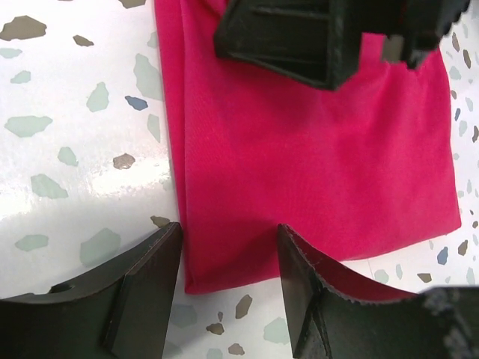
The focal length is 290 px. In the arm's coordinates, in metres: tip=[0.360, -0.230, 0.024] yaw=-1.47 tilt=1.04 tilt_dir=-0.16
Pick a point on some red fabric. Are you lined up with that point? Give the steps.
Red fabric: pixel (348, 166)
Spot straight below the gripper: (225, 229)
Offset right in the image ≈ 0.083 m
Offset up in the image ≈ 0.040 m
Image right, in the arm's axes = (cos(yaw), sin(yaw)) = (cos(-1.47), sin(-1.47)) = (0.101, -0.995)
Image up, in the arm's axes = (-sin(yaw), cos(yaw)) = (0.995, 0.101)
Move = offset right × image right + offset up × image up = 0.083 × (0.101, -0.995) + 0.040 × (0.995, 0.101) = (0.048, -0.079) m
New position = tip + move = (0.360, -0.230) + (0.048, -0.079) = (0.408, -0.309) m
Distance to move = √(0.048² + (-0.079)²) = 0.092 m
Lined up (within 0.02 m)? 0.092 ≥ 0.02, so no
